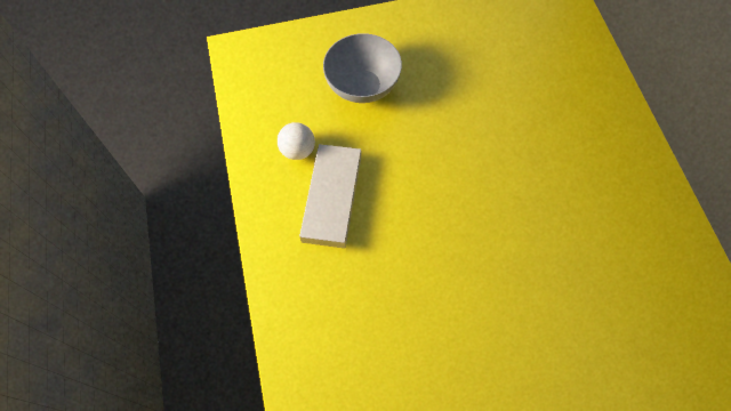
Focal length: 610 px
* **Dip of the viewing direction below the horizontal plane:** 65 degrees
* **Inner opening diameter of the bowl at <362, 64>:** 14cm
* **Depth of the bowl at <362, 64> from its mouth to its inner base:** 6cm
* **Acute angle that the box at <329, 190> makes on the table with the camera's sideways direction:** 82 degrees
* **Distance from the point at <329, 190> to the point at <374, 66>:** 29cm
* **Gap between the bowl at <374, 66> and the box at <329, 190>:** 9cm
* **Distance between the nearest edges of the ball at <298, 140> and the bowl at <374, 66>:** 9cm
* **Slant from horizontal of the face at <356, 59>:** 44 degrees
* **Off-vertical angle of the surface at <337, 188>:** 90 degrees
